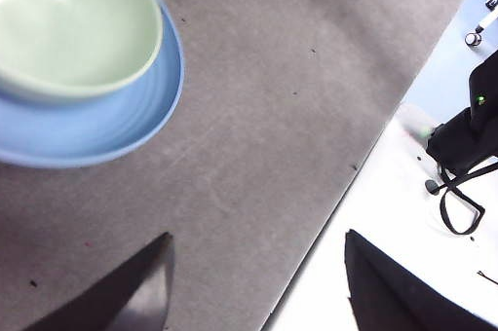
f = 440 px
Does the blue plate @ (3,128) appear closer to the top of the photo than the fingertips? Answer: yes
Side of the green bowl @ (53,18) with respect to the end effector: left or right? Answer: left
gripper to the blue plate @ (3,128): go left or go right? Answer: left
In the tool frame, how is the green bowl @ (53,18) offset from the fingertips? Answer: left: 6.0 inches, up: 1.6 inches, forward: 8.9 inches
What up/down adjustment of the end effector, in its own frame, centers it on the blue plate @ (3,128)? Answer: down: 0.8 inches
